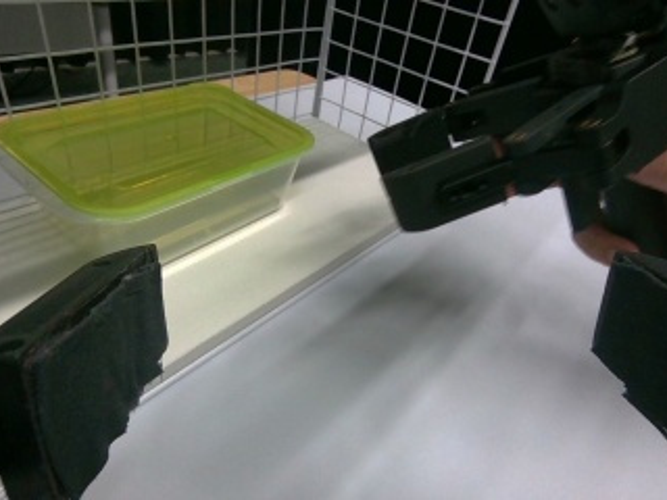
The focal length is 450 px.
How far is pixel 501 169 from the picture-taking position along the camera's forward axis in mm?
155

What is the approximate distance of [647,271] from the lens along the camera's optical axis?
7.8cm

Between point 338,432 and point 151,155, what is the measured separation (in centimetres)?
22.0

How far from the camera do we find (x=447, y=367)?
242 millimetres

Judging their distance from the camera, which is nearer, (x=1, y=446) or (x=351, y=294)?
(x=1, y=446)

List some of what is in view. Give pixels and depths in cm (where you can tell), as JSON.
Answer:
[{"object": "yellow-green lid", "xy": [151, 157], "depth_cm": 30.8}, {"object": "white wire rack", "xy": [397, 48]}, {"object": "white tabletop", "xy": [438, 384], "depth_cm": 23.3}]

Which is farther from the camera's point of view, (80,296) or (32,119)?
(32,119)

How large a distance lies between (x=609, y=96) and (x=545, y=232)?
0.767 feet

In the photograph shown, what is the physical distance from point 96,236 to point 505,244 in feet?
0.91

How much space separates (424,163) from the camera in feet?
0.52

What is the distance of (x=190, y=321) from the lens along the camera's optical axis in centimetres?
21.9

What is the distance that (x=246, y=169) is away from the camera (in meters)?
0.24

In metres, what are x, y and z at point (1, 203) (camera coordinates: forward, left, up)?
(0.260, 0.191, 0.027)

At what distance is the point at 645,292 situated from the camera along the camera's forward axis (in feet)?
0.26

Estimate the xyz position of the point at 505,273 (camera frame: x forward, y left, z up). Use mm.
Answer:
(318, -122, -17)

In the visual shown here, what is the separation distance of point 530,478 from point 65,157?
0.30 m

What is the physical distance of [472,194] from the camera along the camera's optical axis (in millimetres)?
156

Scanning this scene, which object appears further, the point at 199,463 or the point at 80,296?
the point at 199,463
